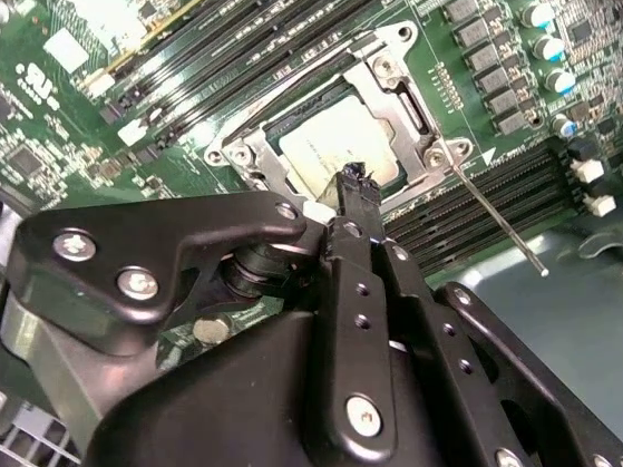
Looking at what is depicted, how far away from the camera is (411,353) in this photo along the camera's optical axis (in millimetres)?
94

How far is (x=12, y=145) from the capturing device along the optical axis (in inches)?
7.65

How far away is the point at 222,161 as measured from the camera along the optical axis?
197mm

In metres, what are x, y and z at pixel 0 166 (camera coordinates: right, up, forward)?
(-0.142, 0.030, 0.200)

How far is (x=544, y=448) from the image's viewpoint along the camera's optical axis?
0.292ft

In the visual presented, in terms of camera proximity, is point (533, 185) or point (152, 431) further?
point (533, 185)

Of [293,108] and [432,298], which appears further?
[293,108]

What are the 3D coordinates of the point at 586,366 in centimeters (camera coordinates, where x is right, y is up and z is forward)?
(10.3, -5.0, 16.3)

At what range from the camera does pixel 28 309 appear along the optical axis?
6.8cm

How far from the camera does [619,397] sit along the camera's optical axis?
0.491ft

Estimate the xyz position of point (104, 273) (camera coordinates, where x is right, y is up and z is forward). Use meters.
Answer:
(-0.032, -0.006, 0.069)

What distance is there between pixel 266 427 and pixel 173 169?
0.159 metres

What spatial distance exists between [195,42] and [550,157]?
156 millimetres

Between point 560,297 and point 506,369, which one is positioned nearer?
point 506,369

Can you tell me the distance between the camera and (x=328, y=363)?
70 millimetres

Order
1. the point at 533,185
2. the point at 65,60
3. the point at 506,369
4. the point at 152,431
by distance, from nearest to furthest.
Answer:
the point at 152,431 → the point at 506,369 → the point at 65,60 → the point at 533,185

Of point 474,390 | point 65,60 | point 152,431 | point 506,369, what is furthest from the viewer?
point 65,60

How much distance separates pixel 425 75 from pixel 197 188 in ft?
0.366

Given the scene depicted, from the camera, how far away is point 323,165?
0.189 metres

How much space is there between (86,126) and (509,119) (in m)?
0.179

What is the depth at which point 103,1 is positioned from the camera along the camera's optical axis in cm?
16.3

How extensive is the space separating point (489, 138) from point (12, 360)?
183mm

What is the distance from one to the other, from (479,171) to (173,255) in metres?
0.159
